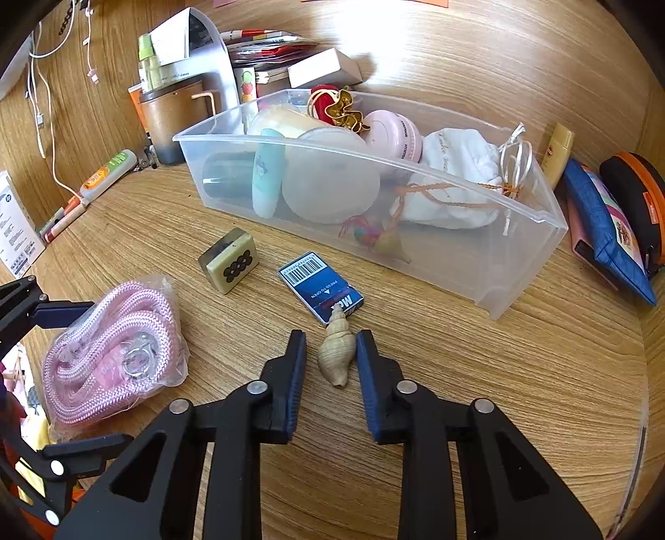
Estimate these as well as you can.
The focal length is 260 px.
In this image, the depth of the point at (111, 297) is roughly 11.9 cm.
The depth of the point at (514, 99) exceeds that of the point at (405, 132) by 2.8 cm.
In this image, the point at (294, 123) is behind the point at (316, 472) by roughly 9.8 cm.
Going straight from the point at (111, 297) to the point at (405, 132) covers 24.3 cm.
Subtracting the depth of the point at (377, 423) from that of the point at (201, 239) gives 11.9 cm.
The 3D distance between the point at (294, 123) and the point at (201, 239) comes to 12.3 cm.
